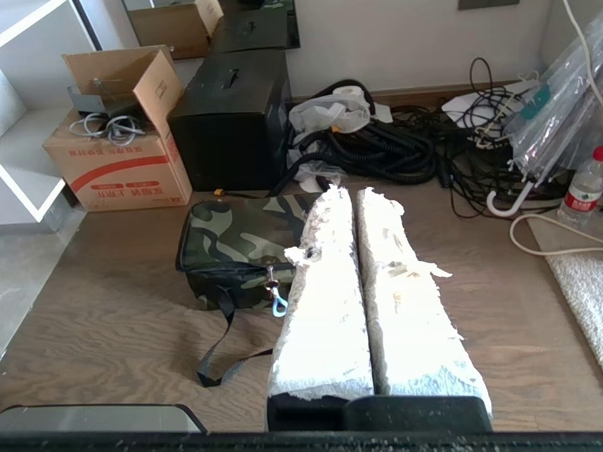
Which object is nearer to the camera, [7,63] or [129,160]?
[129,160]

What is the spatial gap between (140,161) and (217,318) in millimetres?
464

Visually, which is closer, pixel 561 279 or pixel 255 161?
pixel 561 279

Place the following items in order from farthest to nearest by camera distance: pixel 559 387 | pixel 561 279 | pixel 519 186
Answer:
pixel 519 186 → pixel 561 279 → pixel 559 387

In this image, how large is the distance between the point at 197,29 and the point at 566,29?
1142 millimetres

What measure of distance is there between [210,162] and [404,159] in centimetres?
54.2

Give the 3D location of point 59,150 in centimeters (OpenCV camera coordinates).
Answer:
(-61.4, -19.0, 104.8)

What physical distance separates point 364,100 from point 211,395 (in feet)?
3.176

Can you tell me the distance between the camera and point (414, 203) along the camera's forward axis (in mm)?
1066

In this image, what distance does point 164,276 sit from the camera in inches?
39.35

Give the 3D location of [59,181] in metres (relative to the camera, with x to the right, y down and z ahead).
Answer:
(-0.655, -0.120, 1.121)

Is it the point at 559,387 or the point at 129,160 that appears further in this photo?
the point at 129,160

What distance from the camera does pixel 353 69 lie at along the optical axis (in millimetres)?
1329

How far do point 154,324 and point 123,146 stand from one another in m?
0.448

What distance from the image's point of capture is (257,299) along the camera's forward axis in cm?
82.8

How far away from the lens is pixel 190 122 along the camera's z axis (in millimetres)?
1034

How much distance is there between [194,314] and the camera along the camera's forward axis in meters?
0.909

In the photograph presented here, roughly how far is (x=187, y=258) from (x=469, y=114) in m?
0.919

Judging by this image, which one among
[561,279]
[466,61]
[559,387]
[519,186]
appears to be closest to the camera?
[559,387]

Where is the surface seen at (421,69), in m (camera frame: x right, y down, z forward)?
(0.397, -0.515, 1.319)

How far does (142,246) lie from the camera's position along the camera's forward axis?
1084 millimetres

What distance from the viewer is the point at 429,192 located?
3.580 feet

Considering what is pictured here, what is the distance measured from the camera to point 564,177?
990 mm
